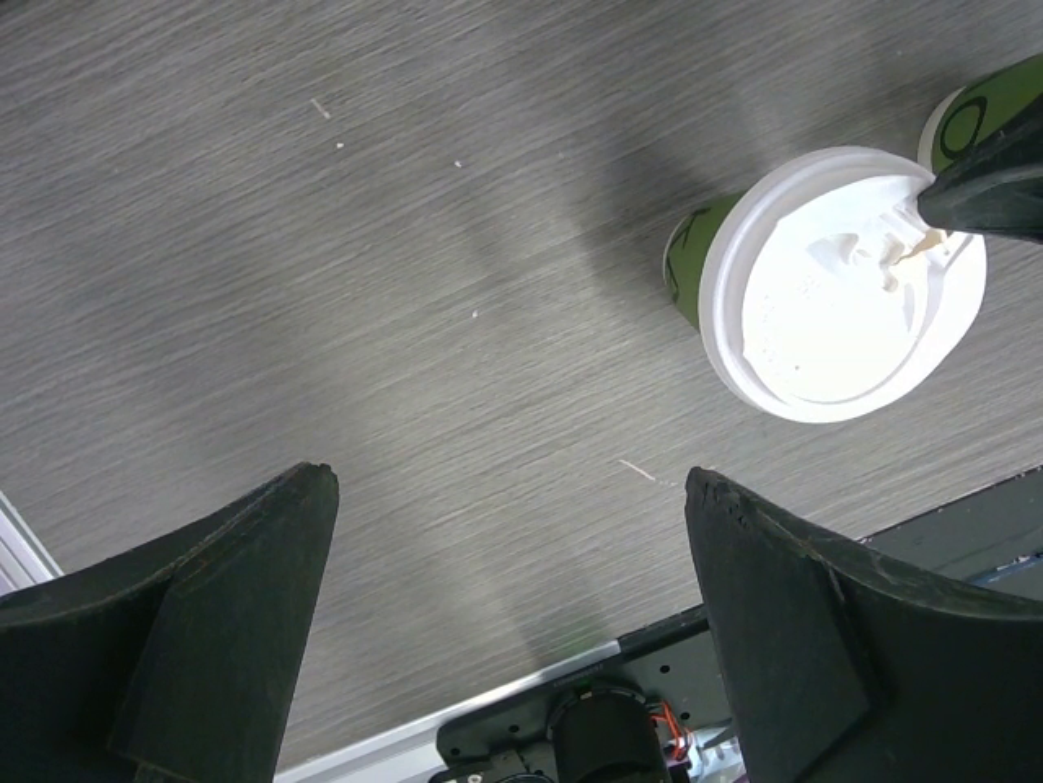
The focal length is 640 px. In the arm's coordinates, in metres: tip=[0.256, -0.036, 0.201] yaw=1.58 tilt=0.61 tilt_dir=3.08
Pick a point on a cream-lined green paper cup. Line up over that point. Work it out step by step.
Cream-lined green paper cup: at (983, 106)
Where the gripper would land: (492, 334)
Error right in the image ≈ 0.211 m
Error up in the image ≈ 0.105 m
Image right, in the arm's axes = (cos(yaw), sin(yaw)) = (cos(1.58), sin(1.58)) = (-0.009, 1.000)
Image up, in the arm's axes = (-sin(yaw), cos(yaw)) = (-1.000, -0.009)
Move = error right · image right + error up · image up = 0.211 · (-0.009, 1.000) + 0.105 · (-1.000, -0.009) = (-0.107, 0.210) m
Goal = tip + move = (0.256, -0.036) + (-0.107, 0.210) = (0.149, 0.174) m
Length of the move = √((-0.107)² + 0.210²) = 0.236 m
Lined up before moving (within 0.02 m)? 0.236 ≥ 0.02, so no
